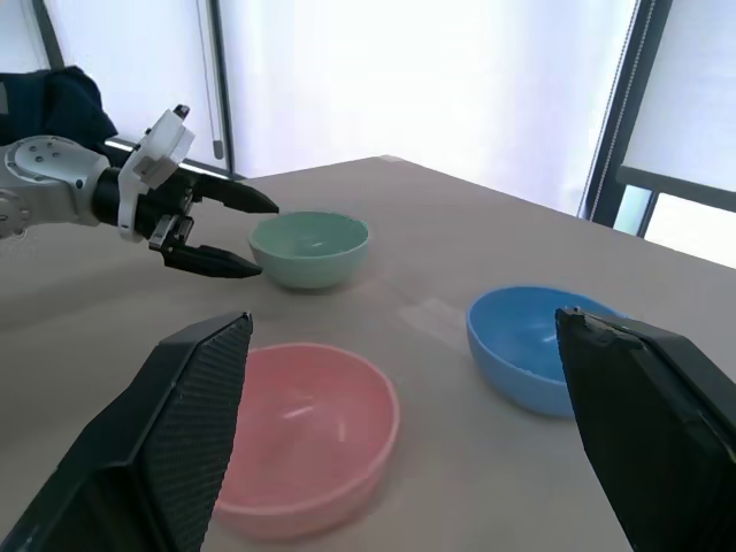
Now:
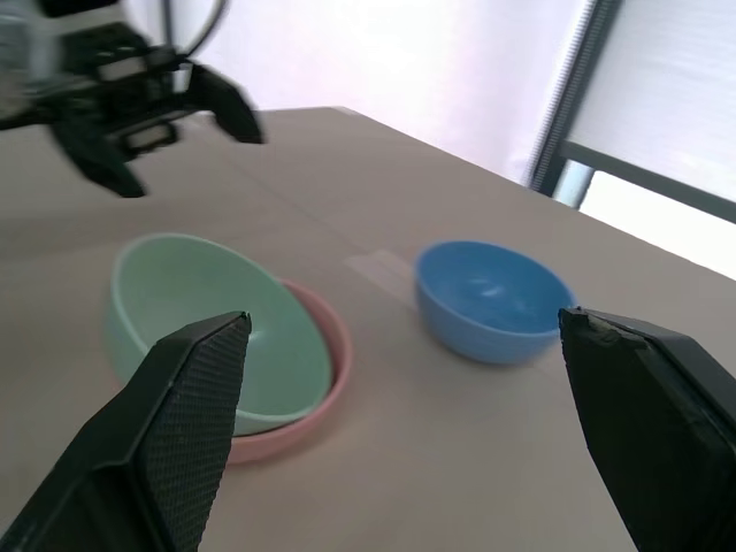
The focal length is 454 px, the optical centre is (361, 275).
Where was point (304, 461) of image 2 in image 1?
[361, 528]
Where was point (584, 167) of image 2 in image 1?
[645, 191]
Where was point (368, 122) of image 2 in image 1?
[415, 168]
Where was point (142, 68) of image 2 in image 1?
moved
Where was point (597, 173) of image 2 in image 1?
[660, 195]
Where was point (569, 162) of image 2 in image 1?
[628, 188]
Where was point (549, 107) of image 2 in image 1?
[599, 135]
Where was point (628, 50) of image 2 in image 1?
[679, 68]
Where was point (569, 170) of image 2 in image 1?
[629, 196]
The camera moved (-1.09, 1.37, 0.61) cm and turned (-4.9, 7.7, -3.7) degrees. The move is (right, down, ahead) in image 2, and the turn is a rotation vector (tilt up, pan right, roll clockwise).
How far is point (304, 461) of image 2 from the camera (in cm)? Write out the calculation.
In image 1: (361, 528)
Lens distortion: small
Without the rotation = (361, 528) rotated by (4.9, -7.7, 3.7) degrees = (286, 479)
Shift in x = 286 - 304 = -18 px
Pixels from centre = 286 - 361 = -75 px
Depth = (focal length * move right - pixels from centre * move ahead) / shift = (454 * (-1.09) - (-75) * 0.61) / (-18) = (-494.86 - (-45.75)) / (-18) = -449.11 / (-18) = 25.0 cm
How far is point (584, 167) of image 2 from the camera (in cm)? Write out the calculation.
In image 1: (645, 191)
Lens distortion: small
Without the rotation = (645, 191) rotated by (4.9, -7.7, 3.7) degrees = (576, 173)
Shift in x = 576 - 584 = -8 px, too small to triangulate
Depth by eye ~ 94.5 cm
